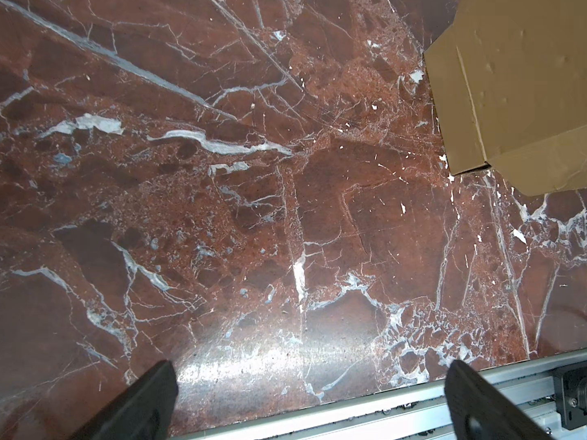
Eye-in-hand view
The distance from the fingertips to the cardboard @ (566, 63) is 27.8 cm.
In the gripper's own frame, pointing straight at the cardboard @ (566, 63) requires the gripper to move up.
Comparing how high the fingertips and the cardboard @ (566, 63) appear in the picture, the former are lower.
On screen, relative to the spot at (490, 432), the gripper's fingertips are higher.
